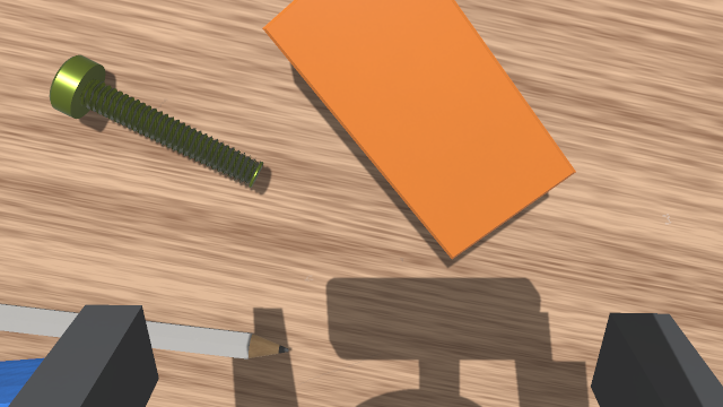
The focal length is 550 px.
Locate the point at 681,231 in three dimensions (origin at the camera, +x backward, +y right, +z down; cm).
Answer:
(-19.5, 11.4, 1.0)

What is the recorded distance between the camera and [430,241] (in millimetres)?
197

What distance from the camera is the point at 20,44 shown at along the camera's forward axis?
178 millimetres

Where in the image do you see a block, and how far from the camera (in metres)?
(425,109), 0.147 metres

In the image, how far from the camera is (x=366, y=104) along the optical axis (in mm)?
147

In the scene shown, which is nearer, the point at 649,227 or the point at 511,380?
the point at 649,227

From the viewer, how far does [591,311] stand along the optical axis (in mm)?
205

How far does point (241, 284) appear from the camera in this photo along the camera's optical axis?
0.204 meters

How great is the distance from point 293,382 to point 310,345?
0.061 ft

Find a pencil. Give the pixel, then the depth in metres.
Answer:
(157, 331), 0.201 metres

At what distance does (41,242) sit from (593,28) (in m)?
0.205

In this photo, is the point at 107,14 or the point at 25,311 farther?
the point at 25,311

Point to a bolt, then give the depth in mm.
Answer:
(89, 92), 169 mm

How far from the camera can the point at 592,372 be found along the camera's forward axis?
214 millimetres

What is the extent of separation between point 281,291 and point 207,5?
0.102 metres

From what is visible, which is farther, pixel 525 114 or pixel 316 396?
pixel 316 396

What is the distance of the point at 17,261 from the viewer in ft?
0.663

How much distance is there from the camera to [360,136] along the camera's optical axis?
0.150 metres

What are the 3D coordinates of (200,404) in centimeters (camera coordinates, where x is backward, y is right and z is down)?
(-22.1, -6.5, 8.1)

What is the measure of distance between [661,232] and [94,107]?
197 millimetres
